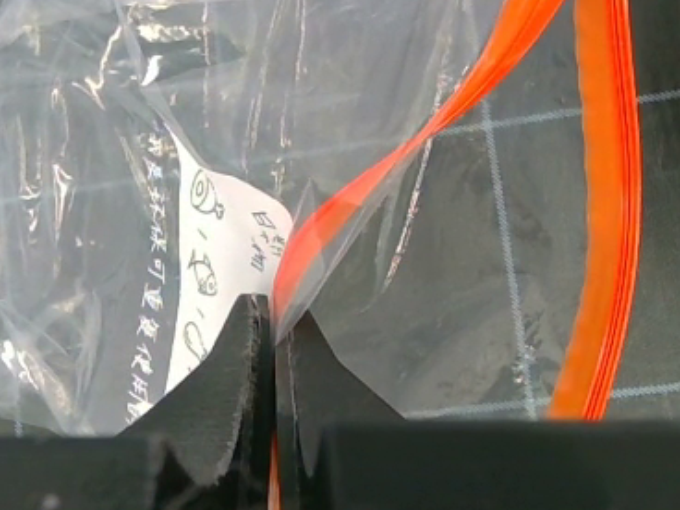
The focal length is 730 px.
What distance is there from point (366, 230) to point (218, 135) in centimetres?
7.1

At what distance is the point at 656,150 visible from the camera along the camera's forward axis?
281 mm

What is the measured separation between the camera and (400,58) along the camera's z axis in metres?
0.29

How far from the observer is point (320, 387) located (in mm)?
98

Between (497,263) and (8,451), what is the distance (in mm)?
261

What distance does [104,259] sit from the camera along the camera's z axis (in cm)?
29.3

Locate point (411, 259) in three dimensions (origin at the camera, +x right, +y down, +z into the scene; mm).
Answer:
(27, 2, 287)

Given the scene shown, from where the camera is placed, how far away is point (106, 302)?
0.29 meters

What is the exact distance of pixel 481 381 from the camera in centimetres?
28.1

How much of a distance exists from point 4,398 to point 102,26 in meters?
0.16

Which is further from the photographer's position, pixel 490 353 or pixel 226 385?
pixel 490 353

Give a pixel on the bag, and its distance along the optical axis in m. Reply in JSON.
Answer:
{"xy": [122, 61], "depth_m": 0.295}

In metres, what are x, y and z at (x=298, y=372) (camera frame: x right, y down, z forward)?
(-0.006, 0.017, 0.103)

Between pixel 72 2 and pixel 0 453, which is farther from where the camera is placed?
pixel 72 2

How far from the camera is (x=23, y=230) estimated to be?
0.30 m

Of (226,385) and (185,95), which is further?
(185,95)

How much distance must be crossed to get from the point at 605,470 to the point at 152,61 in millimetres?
289

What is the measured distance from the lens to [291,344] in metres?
0.12
